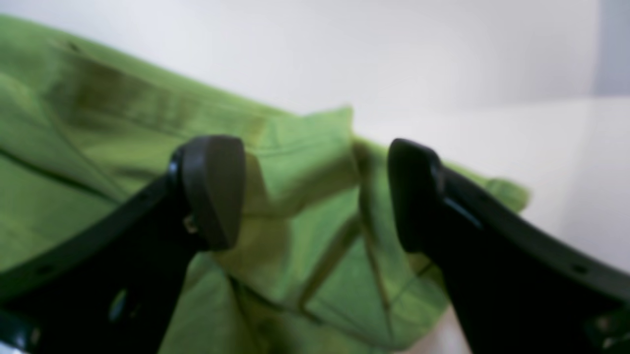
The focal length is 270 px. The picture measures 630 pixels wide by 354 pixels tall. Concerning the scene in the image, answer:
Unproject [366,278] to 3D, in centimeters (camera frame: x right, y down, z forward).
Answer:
(2.1, 4.1, 11.1)

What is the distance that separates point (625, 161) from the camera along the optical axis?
152 mm

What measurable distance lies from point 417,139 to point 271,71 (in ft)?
0.27

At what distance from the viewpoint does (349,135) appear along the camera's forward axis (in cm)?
11.0

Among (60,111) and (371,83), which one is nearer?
(60,111)

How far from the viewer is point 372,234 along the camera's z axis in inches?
4.49

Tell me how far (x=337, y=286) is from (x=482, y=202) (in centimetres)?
6.5

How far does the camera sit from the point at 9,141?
0.10 m

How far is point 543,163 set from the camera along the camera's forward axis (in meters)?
0.15

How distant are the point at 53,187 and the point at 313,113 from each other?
0.374 ft

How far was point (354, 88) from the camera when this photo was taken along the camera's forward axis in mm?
138

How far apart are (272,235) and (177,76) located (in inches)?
3.33

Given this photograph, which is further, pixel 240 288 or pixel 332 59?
pixel 332 59

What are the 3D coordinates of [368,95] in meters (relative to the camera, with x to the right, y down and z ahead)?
(0.027, -0.042, 0.139)

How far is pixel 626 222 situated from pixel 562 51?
0.10 meters

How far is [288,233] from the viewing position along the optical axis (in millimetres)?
112

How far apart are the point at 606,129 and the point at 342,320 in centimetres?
18.3

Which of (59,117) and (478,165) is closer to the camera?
(59,117)

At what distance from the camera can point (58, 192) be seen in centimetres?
10.9

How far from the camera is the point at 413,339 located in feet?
0.37

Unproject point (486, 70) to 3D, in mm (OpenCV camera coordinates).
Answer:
(92, -58, 146)
